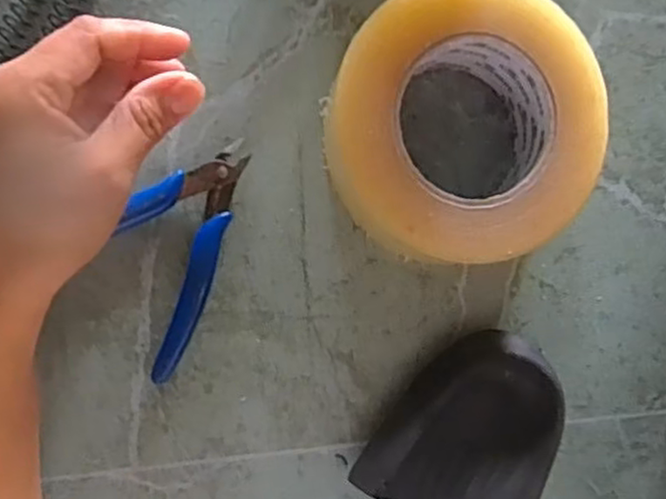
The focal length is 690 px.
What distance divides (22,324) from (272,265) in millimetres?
129

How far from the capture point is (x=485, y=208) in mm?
326

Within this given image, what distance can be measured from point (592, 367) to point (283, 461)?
0.18 meters

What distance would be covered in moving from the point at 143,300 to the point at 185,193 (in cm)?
5.9

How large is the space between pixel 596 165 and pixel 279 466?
0.22 meters

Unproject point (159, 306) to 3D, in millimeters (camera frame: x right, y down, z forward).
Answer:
(-88, 30, 357)

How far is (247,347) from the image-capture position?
362 millimetres

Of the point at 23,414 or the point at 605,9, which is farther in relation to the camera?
the point at 605,9

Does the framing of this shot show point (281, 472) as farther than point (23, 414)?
Yes

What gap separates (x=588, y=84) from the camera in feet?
1.09

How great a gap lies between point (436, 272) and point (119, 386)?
0.18 metres

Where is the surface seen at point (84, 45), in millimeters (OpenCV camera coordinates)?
(-91, -74, 271)

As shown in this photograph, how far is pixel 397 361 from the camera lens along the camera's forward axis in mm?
370

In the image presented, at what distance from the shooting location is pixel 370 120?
321 mm

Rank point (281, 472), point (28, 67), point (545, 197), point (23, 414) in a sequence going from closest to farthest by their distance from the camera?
point (28, 67) < point (23, 414) < point (545, 197) < point (281, 472)

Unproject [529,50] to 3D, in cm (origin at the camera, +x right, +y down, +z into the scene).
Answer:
(9.3, -9.2, 33.1)

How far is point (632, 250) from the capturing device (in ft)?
1.26

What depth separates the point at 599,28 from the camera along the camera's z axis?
387mm

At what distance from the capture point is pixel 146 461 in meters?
0.35

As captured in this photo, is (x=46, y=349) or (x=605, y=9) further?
(x=605, y=9)

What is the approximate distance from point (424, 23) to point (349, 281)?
5.17 inches

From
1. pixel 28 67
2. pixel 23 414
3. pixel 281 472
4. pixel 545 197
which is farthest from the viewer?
pixel 281 472

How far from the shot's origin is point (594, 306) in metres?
0.38
